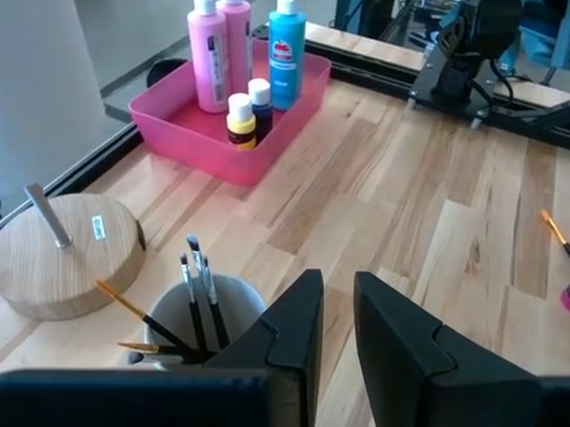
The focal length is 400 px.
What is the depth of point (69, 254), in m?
0.388
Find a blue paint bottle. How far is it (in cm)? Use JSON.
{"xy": [288, 20], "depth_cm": 52.9}
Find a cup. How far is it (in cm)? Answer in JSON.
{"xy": [241, 302], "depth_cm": 29.9}
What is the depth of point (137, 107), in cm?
51.4
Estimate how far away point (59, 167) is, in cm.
27.2
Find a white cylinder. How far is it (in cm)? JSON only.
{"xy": [5, 115], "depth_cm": 22.7}
